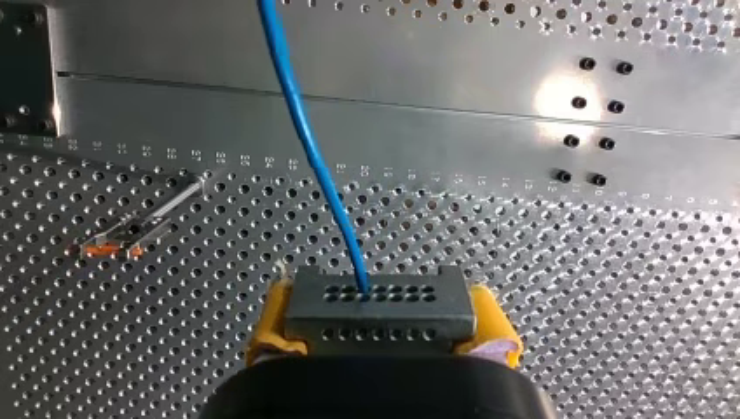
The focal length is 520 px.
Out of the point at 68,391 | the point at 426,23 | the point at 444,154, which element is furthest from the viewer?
the point at 68,391

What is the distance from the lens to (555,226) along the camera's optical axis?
0.460m

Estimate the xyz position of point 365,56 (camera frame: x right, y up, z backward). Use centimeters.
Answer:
(-0.5, 13.1, -41.3)

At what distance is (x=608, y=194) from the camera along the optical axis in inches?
17.67

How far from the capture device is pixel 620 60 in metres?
0.415

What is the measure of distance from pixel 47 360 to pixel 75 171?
188 mm

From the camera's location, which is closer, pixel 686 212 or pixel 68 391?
pixel 686 212

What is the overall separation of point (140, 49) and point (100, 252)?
0.194m

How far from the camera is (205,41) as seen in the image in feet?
1.340

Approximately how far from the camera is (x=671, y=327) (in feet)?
1.603

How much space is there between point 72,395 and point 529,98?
1.631ft

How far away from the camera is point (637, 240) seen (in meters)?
0.462

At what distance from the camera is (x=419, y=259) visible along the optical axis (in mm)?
466

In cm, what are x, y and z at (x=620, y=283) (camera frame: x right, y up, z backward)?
(22.3, -5.4, -47.5)

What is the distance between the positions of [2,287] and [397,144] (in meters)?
0.373

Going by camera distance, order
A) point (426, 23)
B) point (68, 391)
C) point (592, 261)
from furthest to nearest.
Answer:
point (68, 391), point (592, 261), point (426, 23)

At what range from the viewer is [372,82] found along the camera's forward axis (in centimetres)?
41.9

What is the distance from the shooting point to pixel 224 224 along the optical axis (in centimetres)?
45.4

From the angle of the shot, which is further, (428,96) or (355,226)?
(355,226)

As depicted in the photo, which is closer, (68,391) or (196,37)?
(196,37)

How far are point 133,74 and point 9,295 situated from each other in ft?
0.769

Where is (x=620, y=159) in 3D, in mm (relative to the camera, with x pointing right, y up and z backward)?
(207, 54, -440)

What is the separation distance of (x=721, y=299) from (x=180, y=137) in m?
0.498
